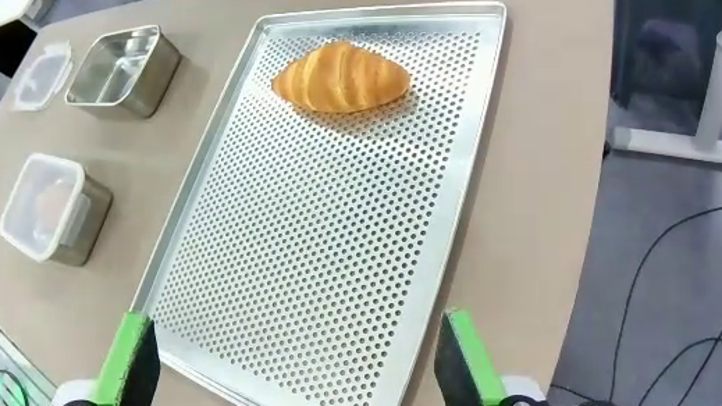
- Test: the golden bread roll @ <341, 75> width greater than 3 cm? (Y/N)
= Y.
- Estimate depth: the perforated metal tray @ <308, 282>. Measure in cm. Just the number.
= 42
